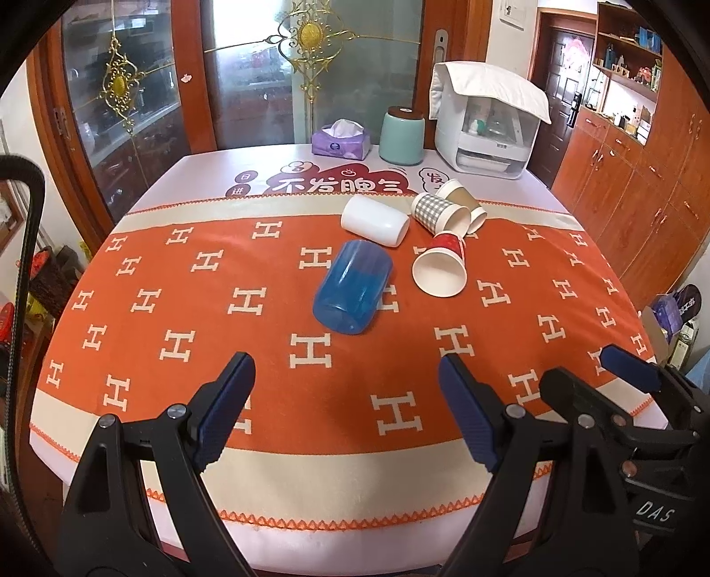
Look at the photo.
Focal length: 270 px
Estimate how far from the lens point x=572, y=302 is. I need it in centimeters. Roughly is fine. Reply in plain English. From where the picture was taken, point x=572, y=302 is about 36 cm away.
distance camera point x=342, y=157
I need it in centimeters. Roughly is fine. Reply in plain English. Point x=342, y=157 sits 65 cm from the camera.
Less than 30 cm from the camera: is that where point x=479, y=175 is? no
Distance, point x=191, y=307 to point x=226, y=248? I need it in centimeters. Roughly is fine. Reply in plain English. Point x=191, y=307 and point x=226, y=248 sit about 12 cm from each other.
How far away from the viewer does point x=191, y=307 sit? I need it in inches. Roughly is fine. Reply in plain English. Relative to the camera, point x=191, y=307 sits at a depth of 13 in.
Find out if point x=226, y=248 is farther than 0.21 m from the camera yes
